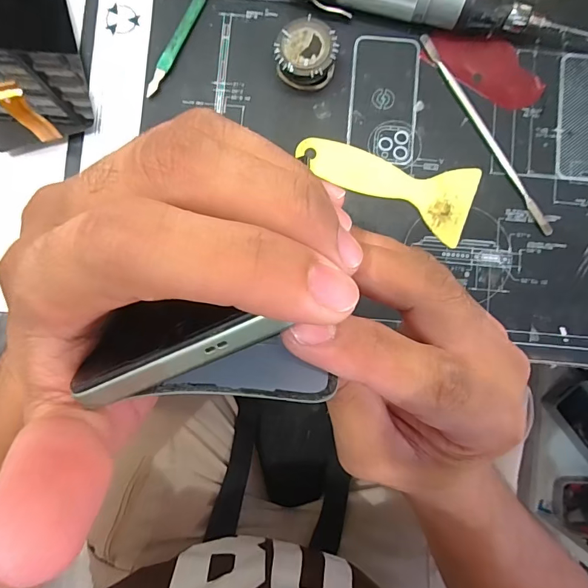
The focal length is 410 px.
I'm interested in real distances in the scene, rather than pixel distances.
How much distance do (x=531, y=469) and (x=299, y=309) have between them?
1197 millimetres

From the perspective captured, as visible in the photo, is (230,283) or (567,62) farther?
(567,62)

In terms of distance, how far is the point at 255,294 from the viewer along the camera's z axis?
84 mm

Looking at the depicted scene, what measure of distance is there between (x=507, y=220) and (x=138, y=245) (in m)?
0.273

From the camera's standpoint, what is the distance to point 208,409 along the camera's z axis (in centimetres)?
51.3

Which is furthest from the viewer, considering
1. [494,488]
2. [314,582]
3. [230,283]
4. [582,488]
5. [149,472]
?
[582,488]

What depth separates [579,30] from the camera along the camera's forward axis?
0.285 meters

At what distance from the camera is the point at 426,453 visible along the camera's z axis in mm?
159

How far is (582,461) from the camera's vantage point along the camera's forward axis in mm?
1017

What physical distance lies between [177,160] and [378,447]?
0.127 meters

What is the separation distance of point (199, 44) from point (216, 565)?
1.291 feet

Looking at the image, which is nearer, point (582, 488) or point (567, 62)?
point (567, 62)

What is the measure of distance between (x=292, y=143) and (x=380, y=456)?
0.694ft

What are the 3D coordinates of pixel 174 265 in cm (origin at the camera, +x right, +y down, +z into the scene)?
(-2.3, -0.5, 8.1)

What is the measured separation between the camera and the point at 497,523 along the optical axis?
0.229m

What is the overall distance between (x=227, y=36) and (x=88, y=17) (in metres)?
0.099

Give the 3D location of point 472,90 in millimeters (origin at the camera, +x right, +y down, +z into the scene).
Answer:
(124, -141, 288)

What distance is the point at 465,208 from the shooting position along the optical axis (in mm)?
282

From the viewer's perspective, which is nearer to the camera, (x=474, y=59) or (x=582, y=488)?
(x=474, y=59)

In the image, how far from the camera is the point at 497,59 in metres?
0.287

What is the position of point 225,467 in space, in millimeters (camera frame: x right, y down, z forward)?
(-81, 203, 486)

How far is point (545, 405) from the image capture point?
39.91 inches

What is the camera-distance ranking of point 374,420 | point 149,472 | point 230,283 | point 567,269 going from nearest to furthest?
point 230,283 < point 374,420 < point 567,269 < point 149,472
